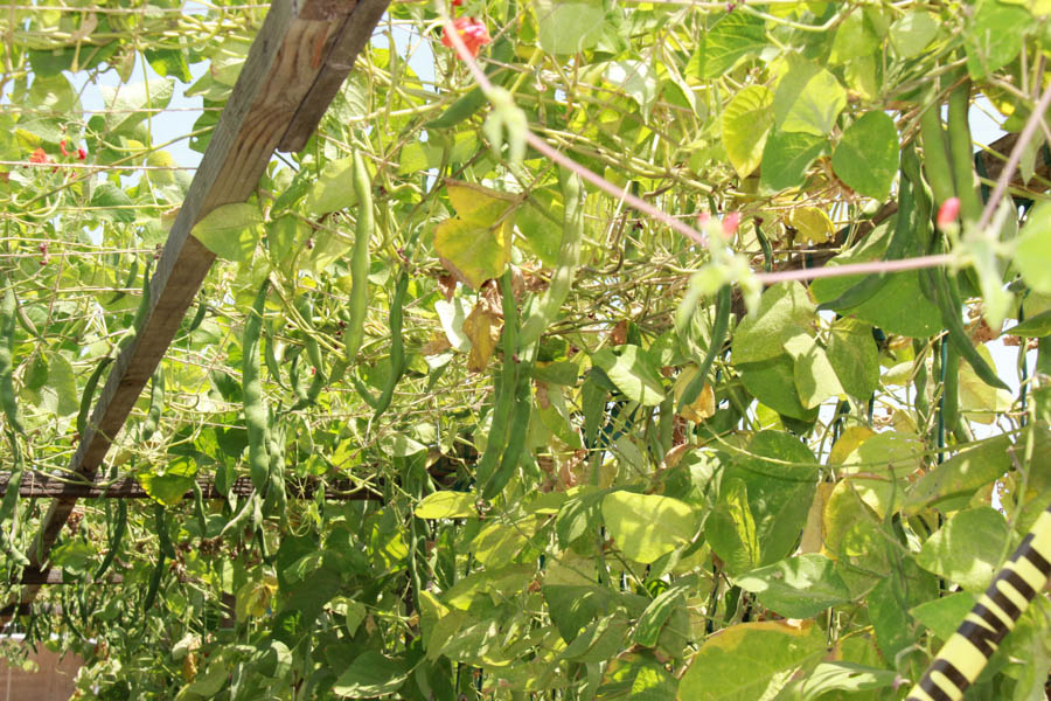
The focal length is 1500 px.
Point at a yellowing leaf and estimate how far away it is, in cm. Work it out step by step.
Pixel: (475, 234)
Edges: (472, 286), (479, 186)
Size in the image = √((479 − 472)² + (286 − 186)²) = 100 px
True size ≈ 8.3 cm
Distance from the camera = focal length × true size ÷ size in the image = 1500 × 8.3 ÷ 100 = 124.5 cm
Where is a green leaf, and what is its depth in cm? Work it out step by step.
Pixel: (775, 490)
Edges: (773, 431), (778, 560)
Size in the image = √((778 − 773)² + (560 − 431)²) = 129 px
True size ≈ 10.7 cm
Distance from the camera = focal length × true size ÷ size in the image = 1500 × 10.7 ÷ 129 = 124.4 cm
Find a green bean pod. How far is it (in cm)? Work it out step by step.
Pixel: (502, 387)
Edges: (486, 483), (509, 270)
Size in the image = √((509 − 486)² + (483 − 270)²) = 214 px
True size ≈ 19.1 cm
Distance from the camera = focal length × true size ÷ size in the image = 1500 × 19.1 ÷ 214 = 133.9 cm
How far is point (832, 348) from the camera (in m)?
1.27
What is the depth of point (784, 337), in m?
1.26
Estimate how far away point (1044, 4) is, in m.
0.89
